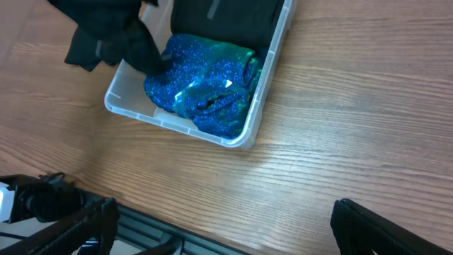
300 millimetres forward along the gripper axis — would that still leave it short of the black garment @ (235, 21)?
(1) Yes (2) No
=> (1) Yes
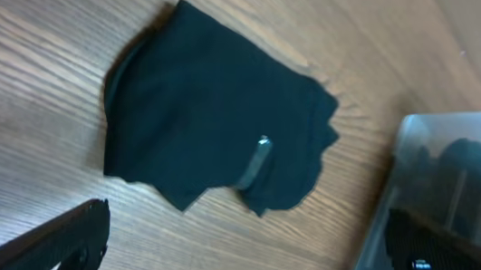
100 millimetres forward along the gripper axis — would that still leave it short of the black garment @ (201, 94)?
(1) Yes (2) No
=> (1) Yes
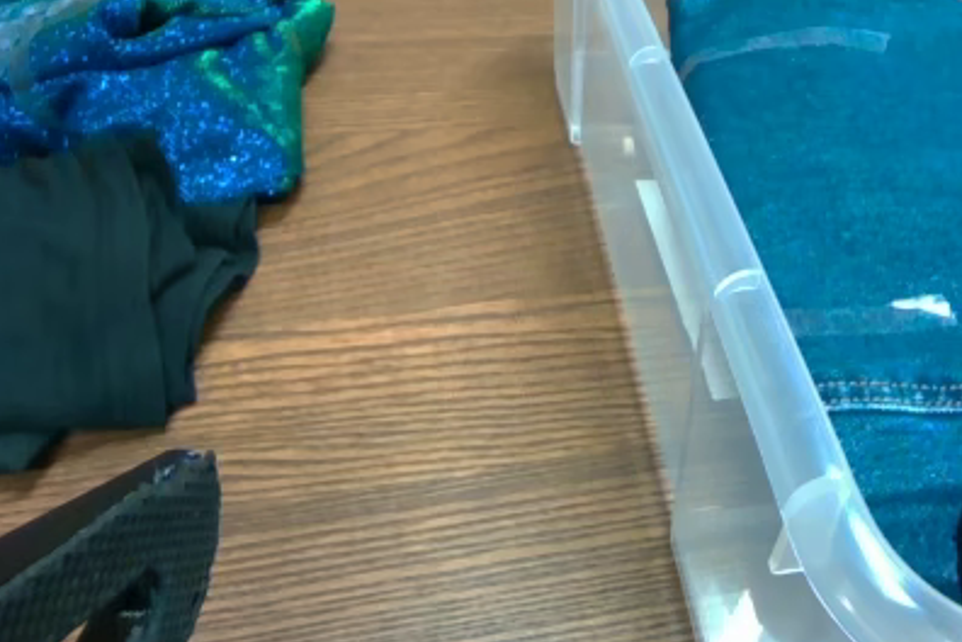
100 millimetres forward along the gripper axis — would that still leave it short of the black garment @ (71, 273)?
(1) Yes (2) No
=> (1) Yes
